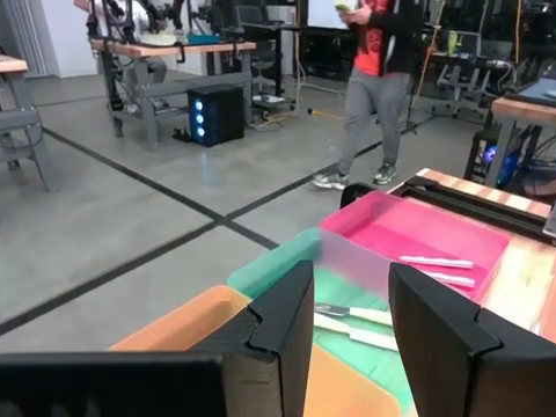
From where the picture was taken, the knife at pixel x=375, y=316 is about 20 inches away.
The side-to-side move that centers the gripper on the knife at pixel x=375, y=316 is 3 inches right.
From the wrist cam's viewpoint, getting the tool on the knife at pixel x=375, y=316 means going down.
